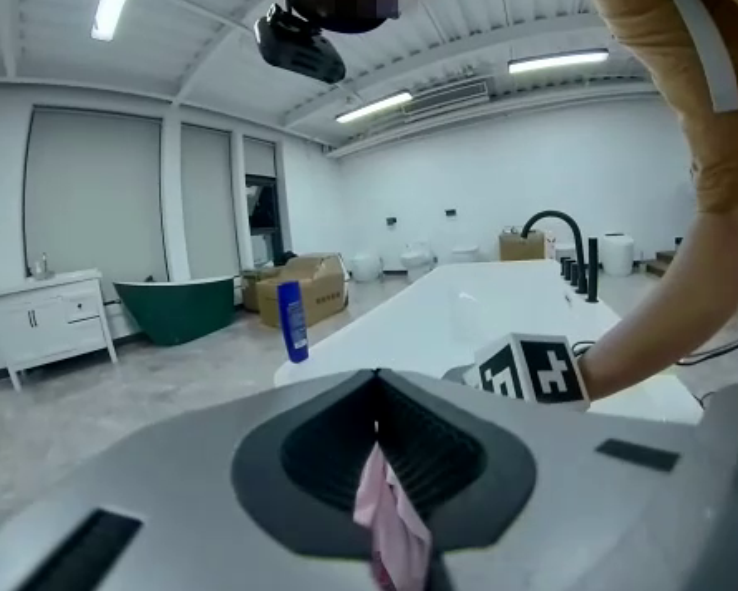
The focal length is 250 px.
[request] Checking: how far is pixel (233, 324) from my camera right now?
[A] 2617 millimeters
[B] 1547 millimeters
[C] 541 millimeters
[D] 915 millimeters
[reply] A
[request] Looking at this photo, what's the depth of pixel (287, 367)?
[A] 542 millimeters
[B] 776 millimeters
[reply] A
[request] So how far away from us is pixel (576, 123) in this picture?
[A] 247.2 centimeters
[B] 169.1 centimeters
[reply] A
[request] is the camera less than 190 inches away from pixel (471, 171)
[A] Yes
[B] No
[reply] A
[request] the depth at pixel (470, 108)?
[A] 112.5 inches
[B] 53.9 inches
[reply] A
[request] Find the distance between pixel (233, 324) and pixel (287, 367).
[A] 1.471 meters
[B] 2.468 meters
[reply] B
